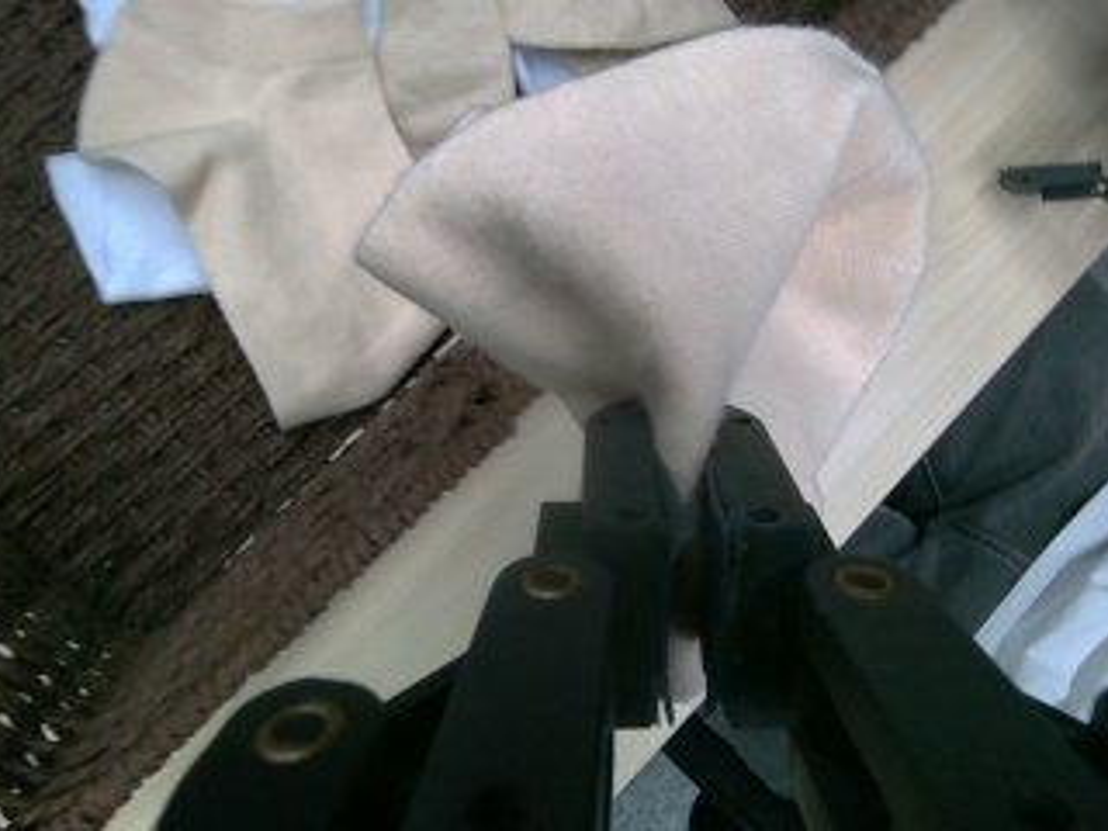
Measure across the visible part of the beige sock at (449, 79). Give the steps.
True size ≈ 4.3 cm
Edges: (382, 79), (510, 79)
Apparent size = 510 - 382 = 128 px
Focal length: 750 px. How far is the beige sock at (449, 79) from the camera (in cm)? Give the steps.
Distance from the camera = focal length × true size / apparent size = 750 × 4.3 / 128 = 25.2 cm
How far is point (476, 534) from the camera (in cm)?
30.0
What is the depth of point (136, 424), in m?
0.256
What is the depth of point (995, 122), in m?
0.349
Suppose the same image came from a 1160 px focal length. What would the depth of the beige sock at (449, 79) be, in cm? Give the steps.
Distance from the camera = focal length × true size / apparent size = 1160 × 4.3 / 128 = 39.0 cm
